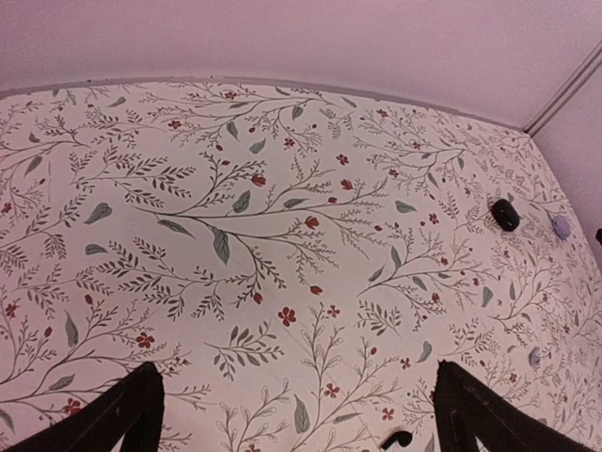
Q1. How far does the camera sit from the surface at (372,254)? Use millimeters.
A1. Maybe 340 mm.

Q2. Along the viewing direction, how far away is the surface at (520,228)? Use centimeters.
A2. The camera is 44.9 cm from the surface at (520,228).

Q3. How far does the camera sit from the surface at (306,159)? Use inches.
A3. Roughly 15.0 in from the viewpoint.

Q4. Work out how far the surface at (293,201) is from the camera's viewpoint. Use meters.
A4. Approximately 0.346 m.

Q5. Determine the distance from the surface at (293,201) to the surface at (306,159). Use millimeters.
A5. Looks like 64 mm.

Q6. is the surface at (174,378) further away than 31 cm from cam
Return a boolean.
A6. false

